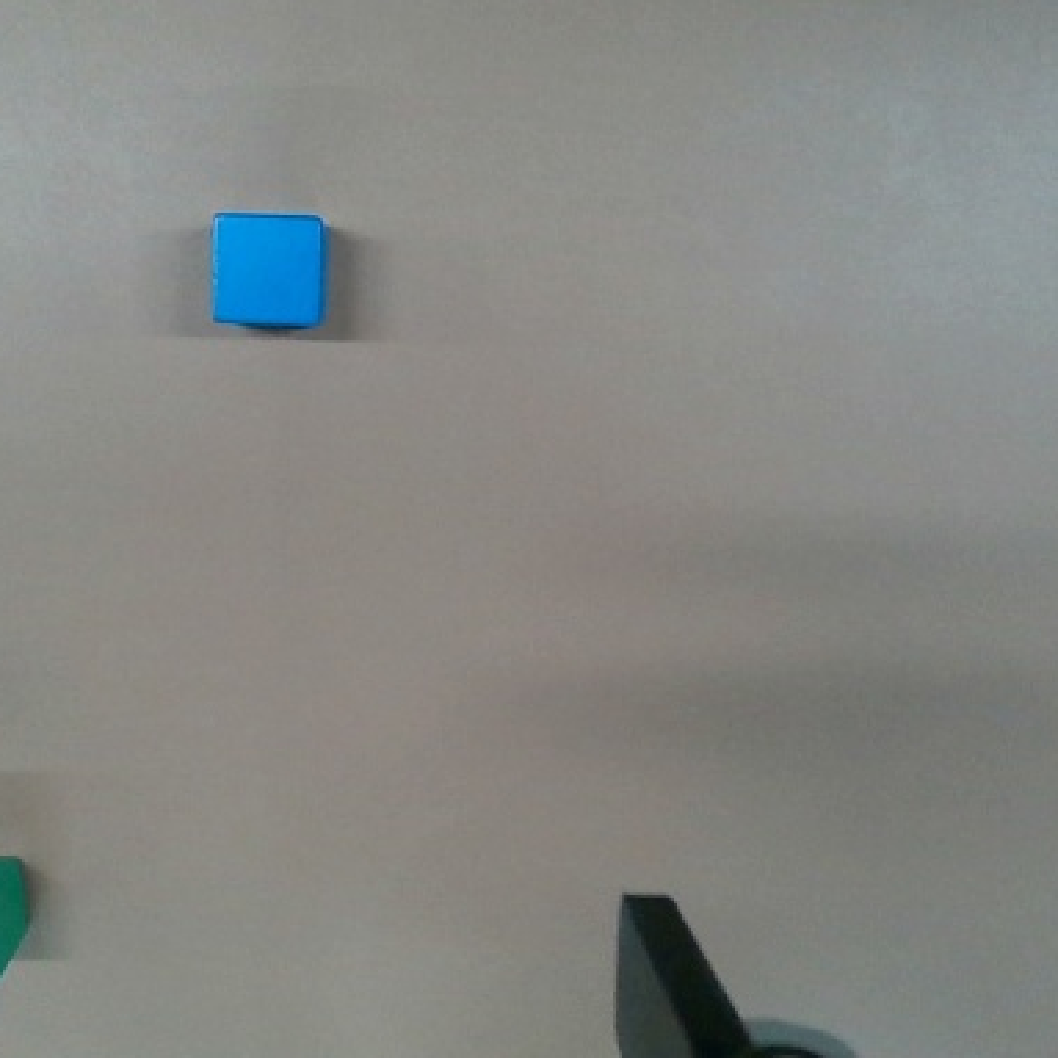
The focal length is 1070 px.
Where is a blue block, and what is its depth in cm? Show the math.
Position in the image: (272, 258)
Edges: (270, 214), (270, 327)
Size in the image = 327 − 214 = 113 px
Actual size ≈ 5.0 cm
Distance = focal length × actual size ÷ size in the image = 1070 × 5.0 ÷ 113 = 47.3 cm
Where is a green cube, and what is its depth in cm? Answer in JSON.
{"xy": [12, 929], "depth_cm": 59.4}
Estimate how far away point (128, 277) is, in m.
0.54
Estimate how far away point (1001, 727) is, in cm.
58.4
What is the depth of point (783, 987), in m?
0.62
